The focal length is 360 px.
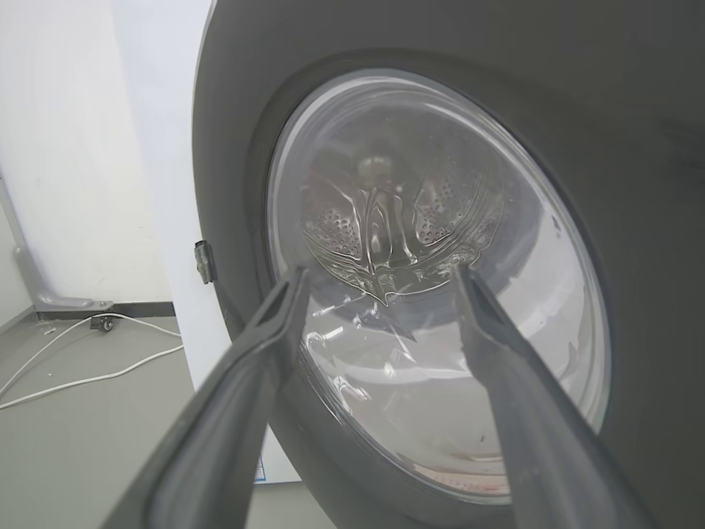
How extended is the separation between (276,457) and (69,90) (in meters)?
0.95

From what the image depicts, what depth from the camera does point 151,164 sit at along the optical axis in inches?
15.88

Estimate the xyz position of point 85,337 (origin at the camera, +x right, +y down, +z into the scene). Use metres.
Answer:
(-0.753, 0.207, 1.083)

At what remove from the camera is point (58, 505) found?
648 millimetres

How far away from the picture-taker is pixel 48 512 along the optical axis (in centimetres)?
63.6

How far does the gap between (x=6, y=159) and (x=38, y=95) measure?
7.88 inches

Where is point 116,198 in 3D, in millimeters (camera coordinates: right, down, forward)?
(-624, -175, 1003)

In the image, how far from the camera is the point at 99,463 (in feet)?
2.36

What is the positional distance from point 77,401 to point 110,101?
70.3 cm

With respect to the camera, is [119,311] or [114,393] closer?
[114,393]

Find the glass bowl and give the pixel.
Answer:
[396,184]

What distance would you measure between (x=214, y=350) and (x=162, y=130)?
28.0 centimetres

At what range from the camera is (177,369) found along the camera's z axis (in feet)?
3.11

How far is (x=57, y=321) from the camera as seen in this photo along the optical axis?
1141 millimetres

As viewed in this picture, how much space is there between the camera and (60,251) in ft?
3.50

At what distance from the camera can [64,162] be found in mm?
956

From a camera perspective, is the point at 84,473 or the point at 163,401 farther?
the point at 163,401

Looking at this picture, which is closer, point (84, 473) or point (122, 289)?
point (84, 473)
